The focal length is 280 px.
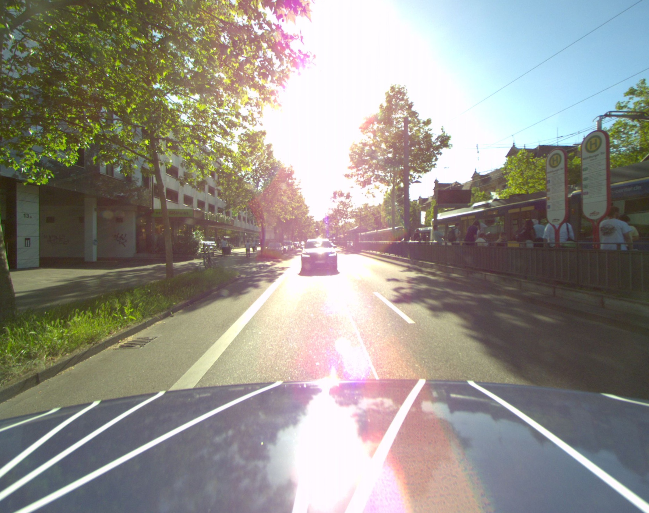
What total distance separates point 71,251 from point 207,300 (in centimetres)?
2160

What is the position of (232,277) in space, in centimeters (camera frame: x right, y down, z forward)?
(-382, 86, 1172)

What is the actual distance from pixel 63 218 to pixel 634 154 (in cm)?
4478

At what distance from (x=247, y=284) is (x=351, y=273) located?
5.01m

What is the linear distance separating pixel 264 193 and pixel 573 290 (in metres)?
23.4

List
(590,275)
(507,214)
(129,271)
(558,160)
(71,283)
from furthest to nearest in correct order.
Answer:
(129,271)
(507,214)
(71,283)
(558,160)
(590,275)

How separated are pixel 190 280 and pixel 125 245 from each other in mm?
17362

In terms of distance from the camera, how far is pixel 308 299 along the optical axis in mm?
7993

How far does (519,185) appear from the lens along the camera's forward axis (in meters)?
20.6

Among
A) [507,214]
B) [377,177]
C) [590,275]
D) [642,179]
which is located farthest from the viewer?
[377,177]

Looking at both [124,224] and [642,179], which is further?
[124,224]

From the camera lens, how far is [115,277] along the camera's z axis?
1234 centimetres

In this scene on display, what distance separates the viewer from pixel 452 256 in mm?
10650

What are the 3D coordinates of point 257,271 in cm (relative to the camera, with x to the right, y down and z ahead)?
(-377, 82, 1587)

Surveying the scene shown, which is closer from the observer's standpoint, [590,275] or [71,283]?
[590,275]

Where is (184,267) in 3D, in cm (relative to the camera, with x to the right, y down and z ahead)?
(-859, 61, 1728)

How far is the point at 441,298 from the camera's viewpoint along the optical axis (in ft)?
25.0

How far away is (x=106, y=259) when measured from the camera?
2178 centimetres

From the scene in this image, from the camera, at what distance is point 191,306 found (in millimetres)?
7303

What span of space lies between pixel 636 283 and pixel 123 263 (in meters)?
23.5

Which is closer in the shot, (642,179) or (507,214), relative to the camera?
(642,179)

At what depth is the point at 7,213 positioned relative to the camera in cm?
1336

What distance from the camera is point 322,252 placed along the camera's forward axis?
14610 millimetres
